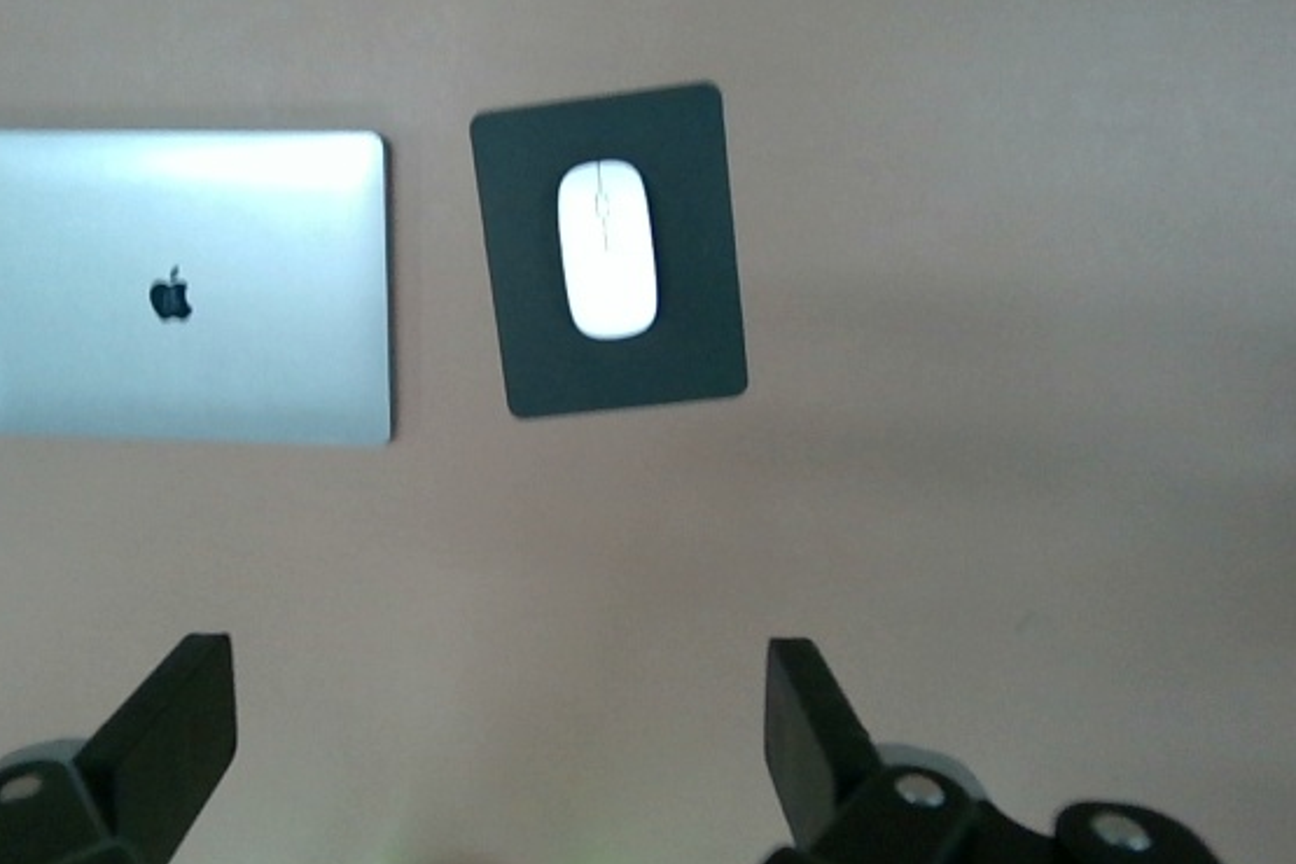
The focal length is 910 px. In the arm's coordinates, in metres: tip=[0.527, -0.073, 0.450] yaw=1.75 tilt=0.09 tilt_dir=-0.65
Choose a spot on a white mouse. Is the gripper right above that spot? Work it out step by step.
White mouse: at (603, 197)
Going straight down, the gripper lands at: (584, 334)
Gap right in the image ≈ 0.015 m
Gap up in the image ≈ 0.092 m
Image right, in the arm's axes = (cos(yaw), sin(yaw)) = (cos(1.75), sin(1.75)) = (-0.178, 0.984)
Image up, in the arm's axes = (-sin(yaw), cos(yaw)) = (-0.984, -0.178)
Move = gap right · image right + gap up · image up = 0.015 · (-0.178, 0.984) + 0.092 · (-0.984, -0.178) = (-0.093, -0.002) m
New position = tip + move = (0.527, -0.073) + (-0.093, -0.002) = (0.434, -0.075) m
Length of the move = √((-0.093)² + (-0.002)²) = 0.093 m
Lined up (within 0.02 m)? 0.093 ≥ 0.02, so no
